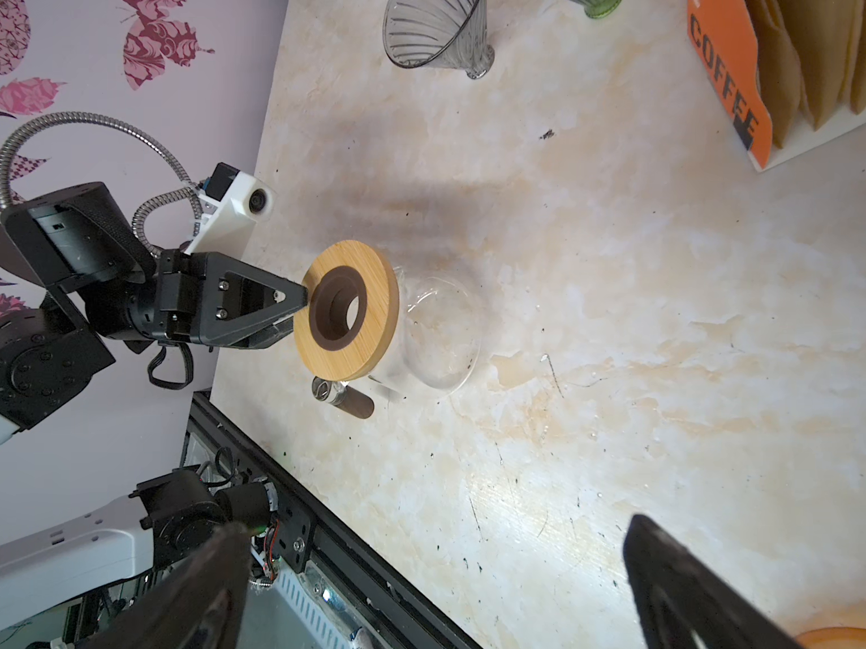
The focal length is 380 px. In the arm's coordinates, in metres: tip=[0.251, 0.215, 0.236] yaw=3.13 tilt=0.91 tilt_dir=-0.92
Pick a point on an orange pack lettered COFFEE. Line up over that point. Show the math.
Orange pack lettered COFFEE: pixel (720, 26)
Spot straight below the gripper: (628, 450)
Gap right in the picture ≈ 0.083 m
Gap up in the picture ≈ 0.223 m
Picture right, in the arm's axes = (cos(yaw), sin(yaw)) = (cos(3.13), sin(3.13)) = (-1.000, 0.012)
Picture up, in the arm's axes = (-sin(yaw), cos(yaw)) = (-0.012, -1.000)
Move = gap right × picture right + gap up × picture up = 0.083 × (-1.000, 0.012) + 0.223 × (-0.012, -1.000) = (-0.086, -0.222) m
Goal = tip + move = (0.251, 0.215) + (-0.086, -0.222) = (0.165, -0.007) m
Length of the move = √((-0.086)² + (-0.222)²) = 0.238 m
Lined up before the move (within 0.02 m)? 0.238 ≥ 0.02, so no
